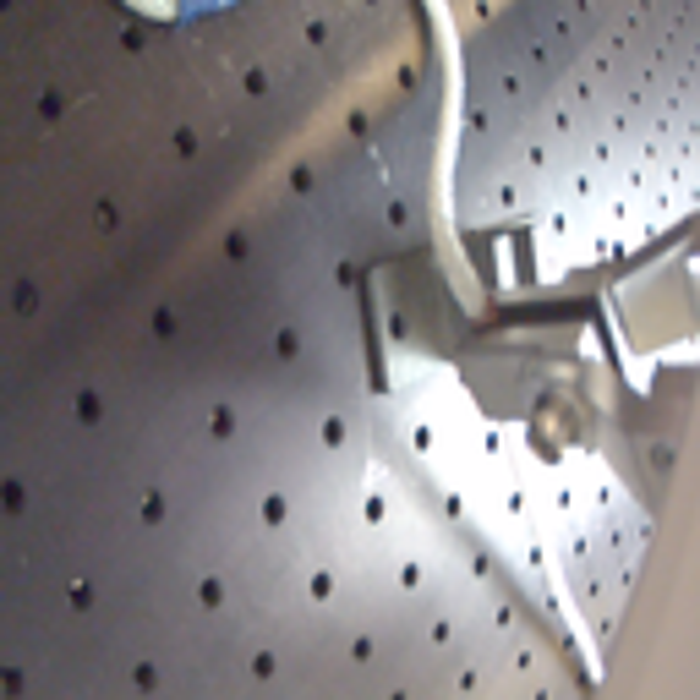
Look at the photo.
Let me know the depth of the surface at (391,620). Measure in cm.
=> 17.9
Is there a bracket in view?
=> Yes
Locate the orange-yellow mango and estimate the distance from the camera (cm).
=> No orange-yellow mango in this image
